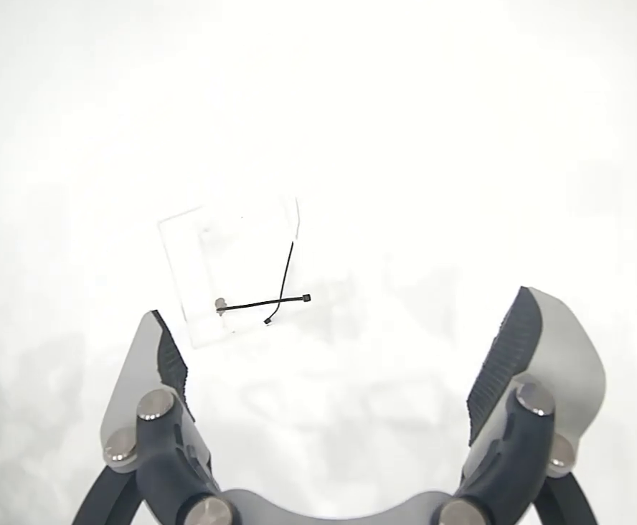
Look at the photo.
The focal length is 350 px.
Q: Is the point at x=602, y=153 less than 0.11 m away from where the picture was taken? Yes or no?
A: no
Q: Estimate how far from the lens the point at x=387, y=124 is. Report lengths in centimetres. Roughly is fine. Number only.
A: 25
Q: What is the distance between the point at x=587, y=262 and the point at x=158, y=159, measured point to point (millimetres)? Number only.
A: 339
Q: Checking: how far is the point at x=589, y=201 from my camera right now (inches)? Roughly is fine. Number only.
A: 9
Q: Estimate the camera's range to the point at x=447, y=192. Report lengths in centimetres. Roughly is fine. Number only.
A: 24
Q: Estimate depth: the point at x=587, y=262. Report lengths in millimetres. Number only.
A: 219
